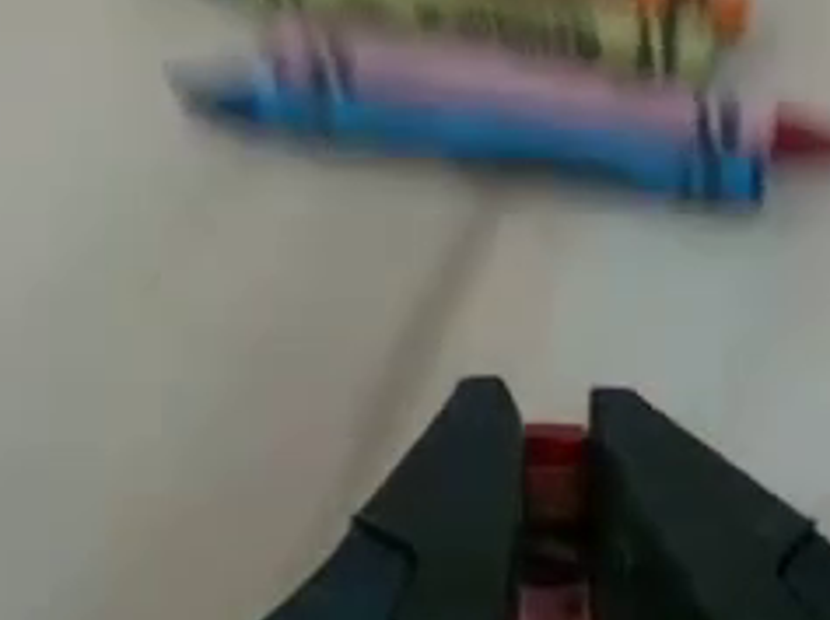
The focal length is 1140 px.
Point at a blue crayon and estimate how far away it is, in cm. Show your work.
Position in the image: (695, 173)
Endpoints: (176, 82), (765, 187)
Size in pixels = sqrt((765 - 176)^2 + (187 - 82)^2) = 598 px
Real size ≈ 9.4 cm
Distance from the camera = focal length * real size / size in pixels = 1140 * 9.4 / 598 = 17.9 cm
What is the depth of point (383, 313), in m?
0.175
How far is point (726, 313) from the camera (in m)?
0.174
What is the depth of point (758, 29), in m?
0.183
